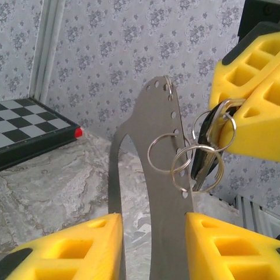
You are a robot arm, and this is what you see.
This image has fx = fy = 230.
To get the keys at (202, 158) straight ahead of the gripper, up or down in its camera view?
Move up in the image.

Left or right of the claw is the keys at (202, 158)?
Right for the keys at (202, 158).

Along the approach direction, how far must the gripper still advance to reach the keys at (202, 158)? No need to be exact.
Roughly 2 centimeters.

